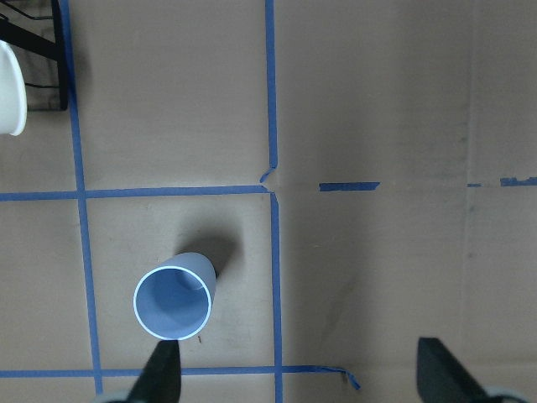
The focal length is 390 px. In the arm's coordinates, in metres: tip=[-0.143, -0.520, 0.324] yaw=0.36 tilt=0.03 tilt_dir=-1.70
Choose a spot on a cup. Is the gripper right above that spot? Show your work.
Cup: at (174, 295)
Going straight down, the gripper lands at: (284, 215)
Gap right in the image ~ -0.135 m
Gap up in the image ~ -0.095 m
Image right, in the arm's axes = (cos(yaw), sin(yaw)) = (cos(0.36), sin(0.36)) = (0.936, 0.352)
Image up, in the arm's axes = (-sin(yaw), cos(yaw)) = (-0.352, 0.936)
Move = gap right * image right + gap up * image up = -0.135 * (0.936, 0.352) + (-0.095) * (-0.352, 0.936) = (-0.093, -0.136) m
New position = tip + move = (-0.143, -0.520) + (-0.093, -0.136) = (-0.236, -0.656) m
Distance to move = sqrt((-0.093)**2 + (-0.136)**2) = 0.165 m
Lined up (within 0.02 m)? 0.165 >= 0.02, so no
